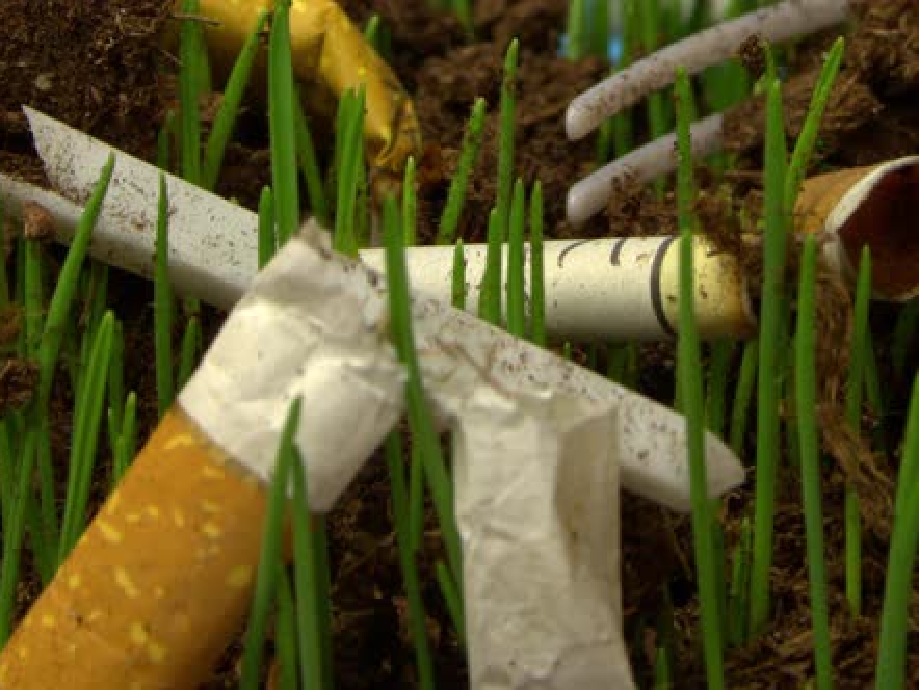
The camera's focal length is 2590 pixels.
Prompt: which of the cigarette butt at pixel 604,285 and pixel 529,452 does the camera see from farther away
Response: the cigarette butt at pixel 604,285

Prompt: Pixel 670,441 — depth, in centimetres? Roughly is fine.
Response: 19 cm

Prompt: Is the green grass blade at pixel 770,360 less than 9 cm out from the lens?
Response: nope

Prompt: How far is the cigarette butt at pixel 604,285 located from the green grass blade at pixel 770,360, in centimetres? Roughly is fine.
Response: 3 cm

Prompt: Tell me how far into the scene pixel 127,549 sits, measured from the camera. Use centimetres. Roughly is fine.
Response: 19 cm

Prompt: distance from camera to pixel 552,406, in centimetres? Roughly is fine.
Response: 18 cm

